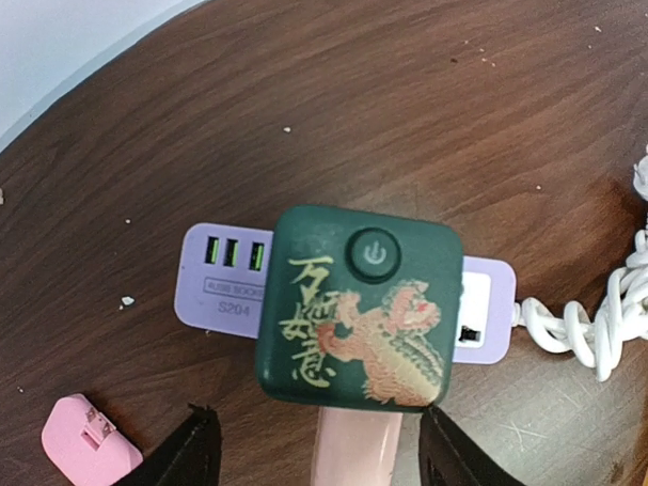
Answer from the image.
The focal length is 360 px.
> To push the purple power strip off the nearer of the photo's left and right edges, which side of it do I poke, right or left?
Right
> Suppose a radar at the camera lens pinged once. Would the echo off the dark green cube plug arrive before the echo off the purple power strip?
Yes
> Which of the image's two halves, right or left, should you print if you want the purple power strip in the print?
Left
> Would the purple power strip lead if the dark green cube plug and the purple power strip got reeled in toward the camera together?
No
